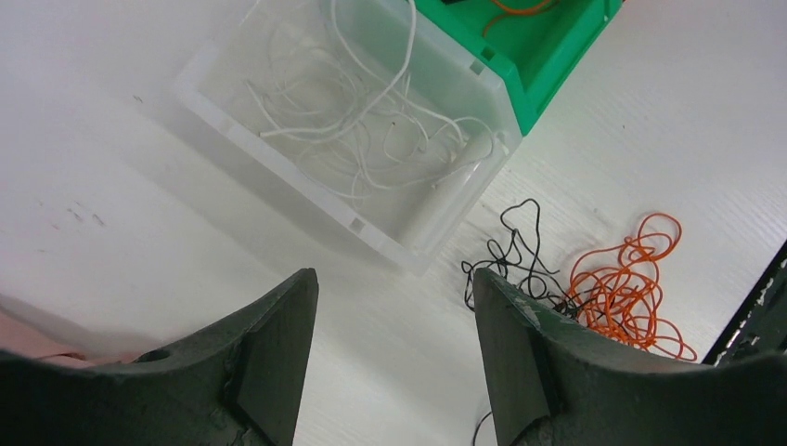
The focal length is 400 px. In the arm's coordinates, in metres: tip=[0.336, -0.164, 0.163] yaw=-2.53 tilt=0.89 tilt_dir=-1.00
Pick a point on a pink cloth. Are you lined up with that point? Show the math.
Pink cloth: pixel (23, 339)
Where the gripper would land if lowered vertically: (386, 250)
Error right in the picture ≈ -0.233 m
Error up in the picture ≈ -0.054 m
Picture right, in the arm's axes = (cos(yaw), sin(yaw)) = (cos(-2.53), sin(-2.53)) = (-0.819, -0.574)
Picture up, in the arm's axes = (-sin(yaw), cos(yaw)) = (0.574, -0.819)
Move = error right × picture right + error up × picture up = -0.233 × (-0.819, -0.574) + (-0.054) × (0.574, -0.819) = (0.160, 0.178) m
Target = tip + move = (0.336, -0.164) + (0.160, 0.178) = (0.496, 0.014) m
Length of the move = √(0.160² + 0.178²) = 0.239 m
Lined up (within 0.02 m)? 0.239 ≥ 0.02, so no
